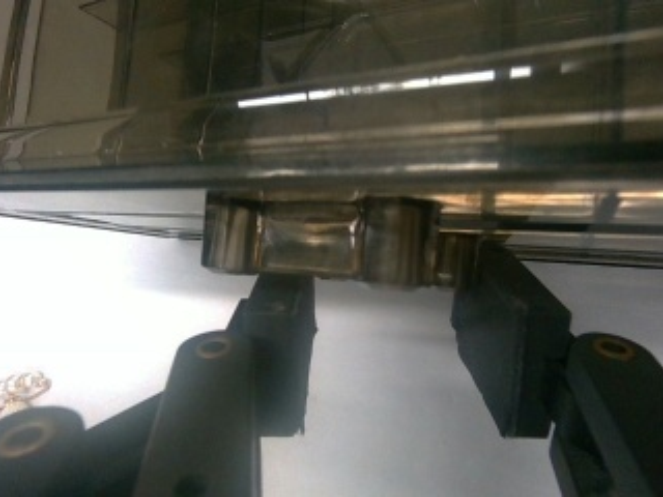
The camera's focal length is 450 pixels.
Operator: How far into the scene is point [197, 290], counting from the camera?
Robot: around 0.186 metres
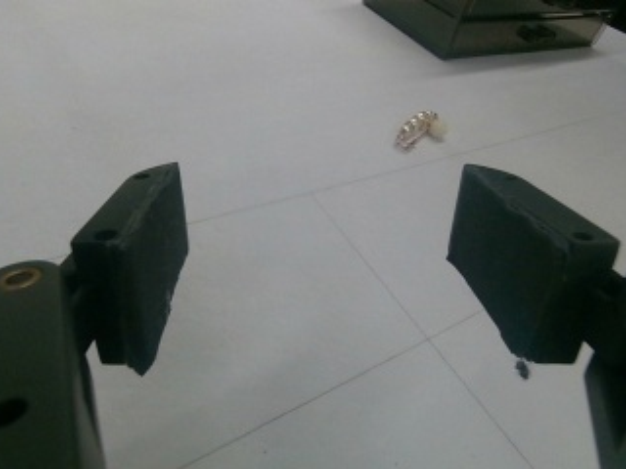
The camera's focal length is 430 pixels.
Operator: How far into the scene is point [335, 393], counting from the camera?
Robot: around 0.150 metres
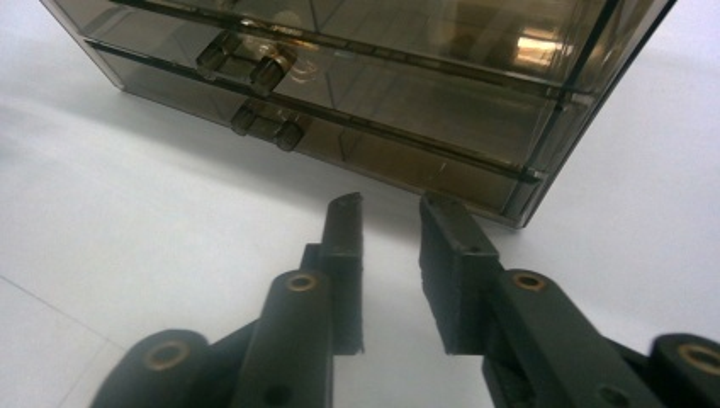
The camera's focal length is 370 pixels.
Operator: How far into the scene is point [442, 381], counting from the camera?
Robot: around 0.127 metres
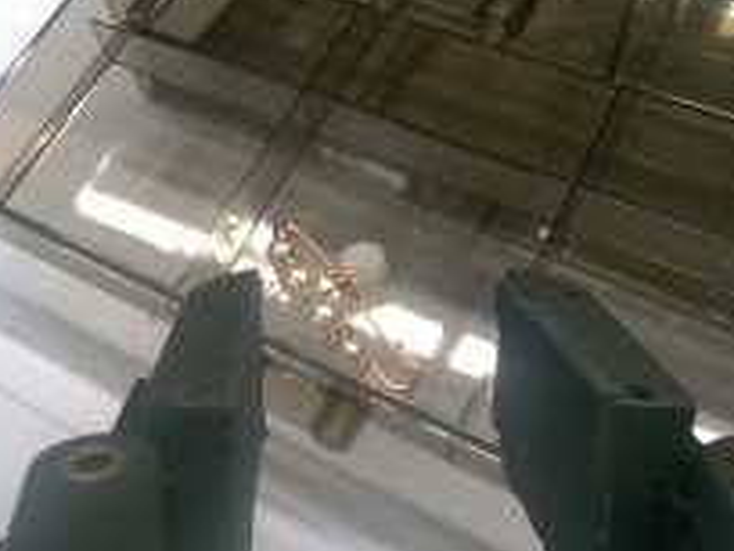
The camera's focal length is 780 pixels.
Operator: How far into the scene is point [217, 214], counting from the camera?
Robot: around 0.248 metres
